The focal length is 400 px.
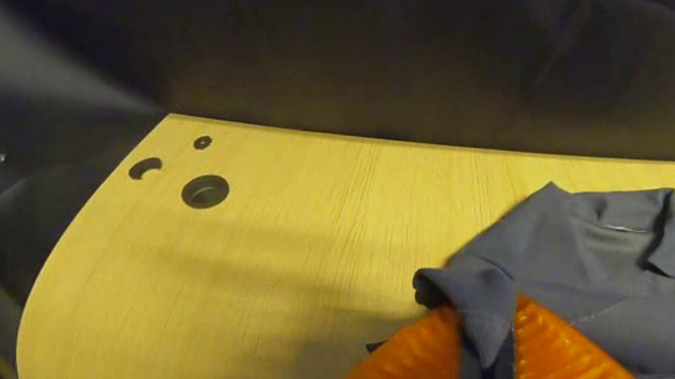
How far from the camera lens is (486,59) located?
12.66 inches

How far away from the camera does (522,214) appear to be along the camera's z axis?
14.32 inches

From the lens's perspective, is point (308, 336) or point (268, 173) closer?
point (308, 336)

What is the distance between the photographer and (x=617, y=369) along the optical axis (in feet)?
0.253

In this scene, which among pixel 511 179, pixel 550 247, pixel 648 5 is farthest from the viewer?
pixel 511 179

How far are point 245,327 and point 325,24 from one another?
296 mm

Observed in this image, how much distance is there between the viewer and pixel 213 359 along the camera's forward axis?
0.275 meters

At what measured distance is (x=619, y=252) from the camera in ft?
1.039

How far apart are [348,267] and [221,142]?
254mm

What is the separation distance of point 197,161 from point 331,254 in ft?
0.733

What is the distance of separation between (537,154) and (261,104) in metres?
0.345

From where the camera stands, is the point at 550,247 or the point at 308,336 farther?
the point at 550,247

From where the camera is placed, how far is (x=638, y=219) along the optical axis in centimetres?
34.0

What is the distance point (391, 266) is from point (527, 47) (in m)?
0.253

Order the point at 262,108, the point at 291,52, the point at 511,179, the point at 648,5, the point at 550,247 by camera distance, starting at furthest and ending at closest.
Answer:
1. the point at 262,108
2. the point at 511,179
3. the point at 291,52
4. the point at 550,247
5. the point at 648,5

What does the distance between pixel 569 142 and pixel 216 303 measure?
0.420 meters

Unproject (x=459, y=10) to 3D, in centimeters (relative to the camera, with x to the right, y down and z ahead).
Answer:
(9.2, -16.7, 28.2)

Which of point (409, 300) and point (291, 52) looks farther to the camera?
point (291, 52)

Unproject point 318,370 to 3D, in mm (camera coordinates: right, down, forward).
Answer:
(-27, 150, 267)

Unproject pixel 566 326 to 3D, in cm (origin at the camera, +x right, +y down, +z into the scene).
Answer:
(6.8, 5.4, 10.7)

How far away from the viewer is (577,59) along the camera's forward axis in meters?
0.291

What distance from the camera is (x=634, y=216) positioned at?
34.3 centimetres

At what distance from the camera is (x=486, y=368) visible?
0.095 meters
